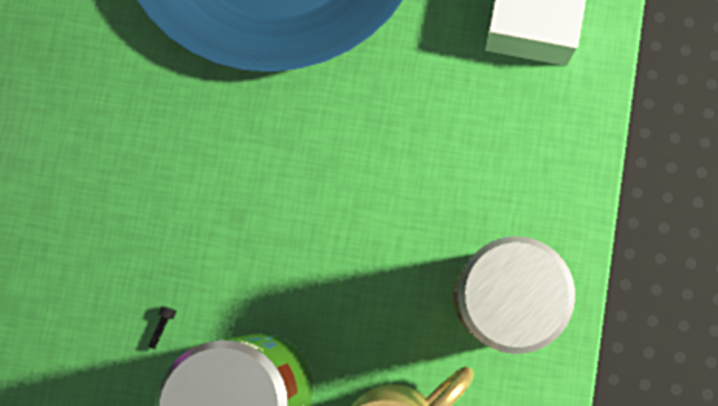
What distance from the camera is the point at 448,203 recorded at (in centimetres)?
56.8

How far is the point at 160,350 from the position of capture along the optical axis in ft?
1.884

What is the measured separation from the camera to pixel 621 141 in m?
0.562

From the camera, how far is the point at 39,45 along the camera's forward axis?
2.003ft

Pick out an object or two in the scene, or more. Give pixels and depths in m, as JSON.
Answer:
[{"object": "can", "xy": [231, 402], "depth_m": 0.456}, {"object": "block", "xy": [537, 13], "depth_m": 0.536}]

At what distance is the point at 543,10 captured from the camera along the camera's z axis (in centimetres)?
53.6

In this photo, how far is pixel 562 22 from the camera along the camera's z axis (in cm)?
53.3

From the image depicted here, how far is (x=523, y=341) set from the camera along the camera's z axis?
432 millimetres
